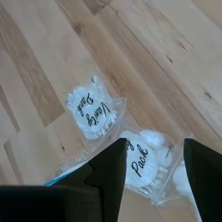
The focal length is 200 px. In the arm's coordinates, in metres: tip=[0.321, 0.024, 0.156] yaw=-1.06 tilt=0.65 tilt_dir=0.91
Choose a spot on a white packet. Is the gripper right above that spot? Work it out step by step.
White packet: pixel (142, 161)
Spot straight below the gripper: (181, 153)
Gap right in the image ~ -0.045 m
Gap up in the image ~ -0.010 m
Image right, in the arm's axes = (cos(yaw), sin(yaw)) = (cos(-1.06), sin(-1.06)) = (0.489, -0.872)
Image up, in the arm's axes = (-sin(yaw), cos(yaw)) = (0.872, 0.489)
Move = gap right * image right + gap up * image up = -0.045 * (0.489, -0.872) + (-0.010) * (0.872, 0.489) = (-0.031, 0.034) m
New position = tip + move = (0.321, 0.024) + (-0.031, 0.034) = (0.290, 0.058) m
Distance to move = sqrt((-0.031)**2 + 0.034**2) = 0.046 m
Lined up (within 0.02 m)? 0.046 >= 0.02, so no
